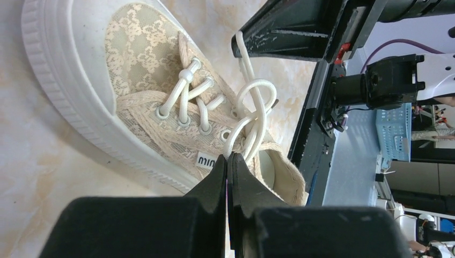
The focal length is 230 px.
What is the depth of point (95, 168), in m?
0.163
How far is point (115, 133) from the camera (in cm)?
13.6
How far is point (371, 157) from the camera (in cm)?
76.9
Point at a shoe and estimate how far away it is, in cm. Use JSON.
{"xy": [133, 85], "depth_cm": 14.5}
